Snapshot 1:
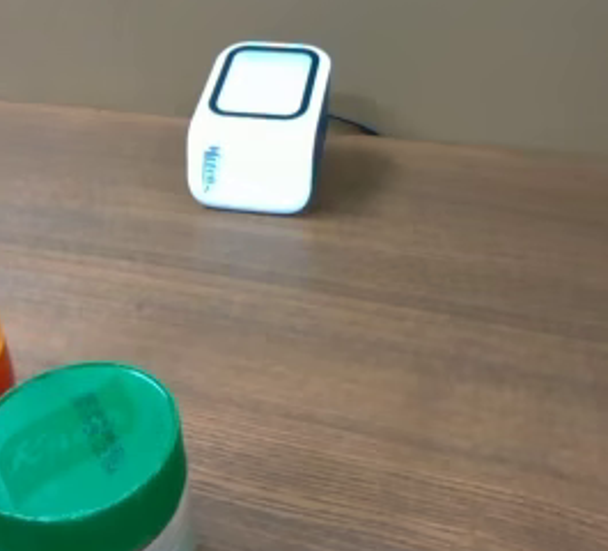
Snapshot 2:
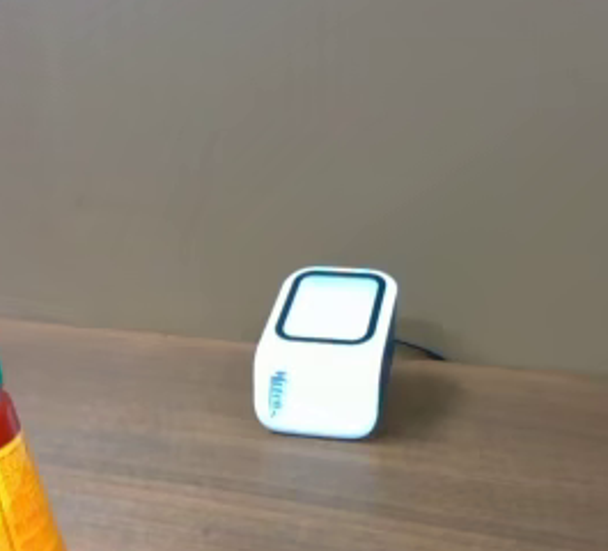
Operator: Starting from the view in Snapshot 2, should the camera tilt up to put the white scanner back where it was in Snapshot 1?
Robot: no
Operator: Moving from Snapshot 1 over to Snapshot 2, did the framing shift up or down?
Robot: up
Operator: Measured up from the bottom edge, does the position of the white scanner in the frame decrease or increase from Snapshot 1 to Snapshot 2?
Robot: decrease
